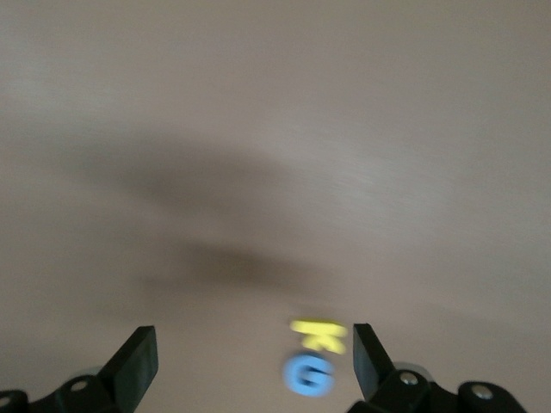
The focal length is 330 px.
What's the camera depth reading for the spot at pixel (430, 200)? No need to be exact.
23 centimeters.

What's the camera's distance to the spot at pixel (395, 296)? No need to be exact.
24 centimeters.

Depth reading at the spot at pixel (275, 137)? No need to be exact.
23 centimeters.

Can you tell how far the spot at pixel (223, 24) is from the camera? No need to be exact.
22 centimeters.

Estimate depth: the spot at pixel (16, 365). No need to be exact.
25 centimeters.

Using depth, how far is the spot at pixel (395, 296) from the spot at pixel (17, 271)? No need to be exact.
27 centimeters.

